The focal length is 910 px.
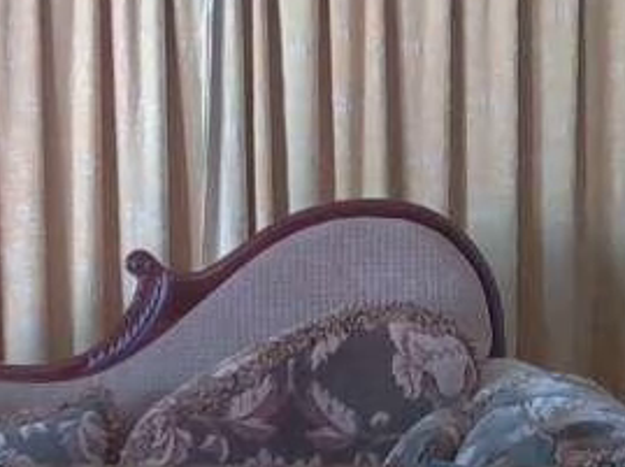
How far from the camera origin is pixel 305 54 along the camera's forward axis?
2656 mm

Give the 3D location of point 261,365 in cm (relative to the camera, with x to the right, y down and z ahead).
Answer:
(-10.5, 26.6, 183.2)

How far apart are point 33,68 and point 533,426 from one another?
178.4cm

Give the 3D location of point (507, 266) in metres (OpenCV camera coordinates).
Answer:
(0.544, 0.095, 2.706)

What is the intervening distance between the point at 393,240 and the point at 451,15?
2.980 ft

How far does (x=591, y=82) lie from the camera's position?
2750 millimetres

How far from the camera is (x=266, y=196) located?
2.649 meters

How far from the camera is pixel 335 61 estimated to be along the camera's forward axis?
267.4 cm

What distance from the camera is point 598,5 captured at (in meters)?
2.745

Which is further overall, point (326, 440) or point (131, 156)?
point (131, 156)

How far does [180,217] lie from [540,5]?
3.860ft

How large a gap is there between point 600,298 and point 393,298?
957 millimetres

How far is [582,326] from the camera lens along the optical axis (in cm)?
273.8

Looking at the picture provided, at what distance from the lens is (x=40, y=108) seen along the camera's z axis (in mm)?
2550

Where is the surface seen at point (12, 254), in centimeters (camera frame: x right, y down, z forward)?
(-86.8, 5.9, 254.9)

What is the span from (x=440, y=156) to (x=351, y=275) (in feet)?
2.557

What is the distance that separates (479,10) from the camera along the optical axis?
8.866 feet

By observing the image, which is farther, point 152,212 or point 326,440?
point 152,212

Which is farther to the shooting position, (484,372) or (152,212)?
(152,212)

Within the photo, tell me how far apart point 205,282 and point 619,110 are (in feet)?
4.420

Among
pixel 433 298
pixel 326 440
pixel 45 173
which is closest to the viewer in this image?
pixel 326 440

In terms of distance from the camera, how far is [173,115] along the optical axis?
2581mm

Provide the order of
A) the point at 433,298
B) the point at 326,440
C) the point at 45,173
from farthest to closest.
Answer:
the point at 45,173
the point at 433,298
the point at 326,440
